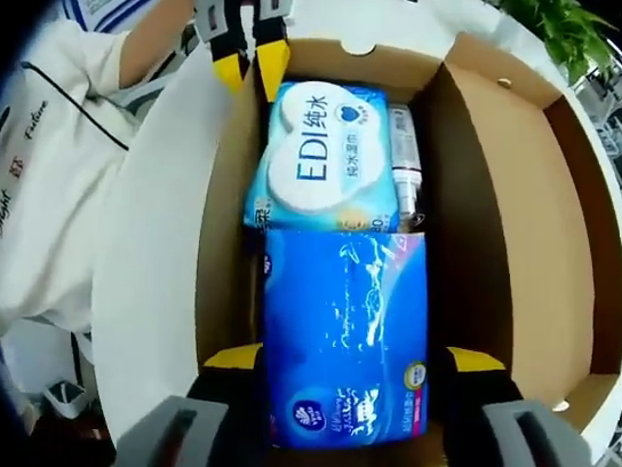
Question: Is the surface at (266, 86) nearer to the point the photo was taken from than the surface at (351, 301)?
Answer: no

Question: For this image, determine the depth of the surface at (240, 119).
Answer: 13.8 centimetres

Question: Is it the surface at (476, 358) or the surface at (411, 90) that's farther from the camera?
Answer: the surface at (411, 90)

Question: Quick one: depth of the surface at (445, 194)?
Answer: 15.2 centimetres

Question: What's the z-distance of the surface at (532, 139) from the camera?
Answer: 12.7 centimetres

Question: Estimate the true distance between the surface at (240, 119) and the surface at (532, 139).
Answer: 23.0 centimetres

